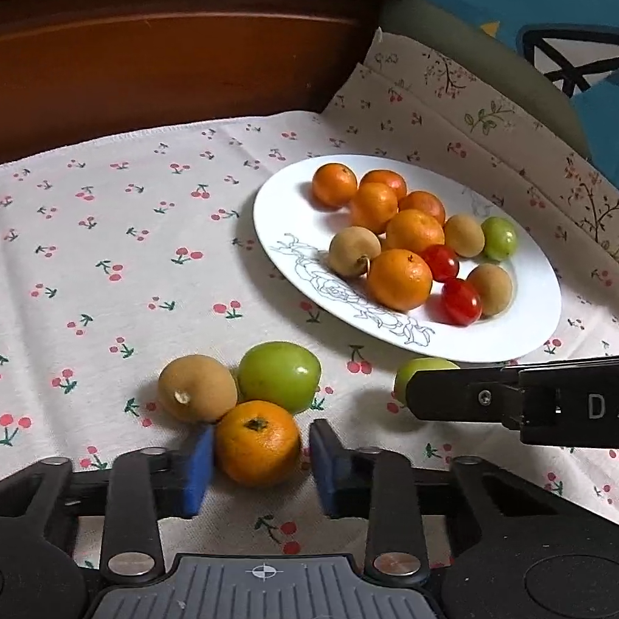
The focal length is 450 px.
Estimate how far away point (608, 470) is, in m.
0.174
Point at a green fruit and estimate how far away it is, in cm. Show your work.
Position in the image: (280, 377)
Edge pixels: (239, 363), (318, 386)
Size in pixels = sqrt((318 - 239)^2 + (386 - 363)^2) = 82 px
Real size ≈ 3.3 cm
Depth = focal length * real size / size in pixels = 450 * 3.3 / 82 = 18.1 cm
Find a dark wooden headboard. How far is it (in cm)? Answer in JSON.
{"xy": [119, 55], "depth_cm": 29.8}
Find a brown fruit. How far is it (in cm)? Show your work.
Position in the image: (196, 389)
Edge pixels: (157, 389), (237, 389)
Size in pixels = 237 - 157 = 80 px
Real size ≈ 3.1 cm
Depth = focal length * real size / size in pixels = 450 * 3.1 / 80 = 17.4 cm
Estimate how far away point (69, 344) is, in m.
0.196
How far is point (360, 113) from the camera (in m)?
0.398
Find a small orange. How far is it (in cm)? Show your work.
Position in the image: (259, 444)
Edge pixels: (257, 400), (259, 487)
Size in pixels = sqrt((259 - 257)^2 + (487 - 400)^2) = 87 px
Real size ≈ 3.1 cm
Depth = focal length * real size / size in pixels = 450 * 3.1 / 87 = 16.0 cm
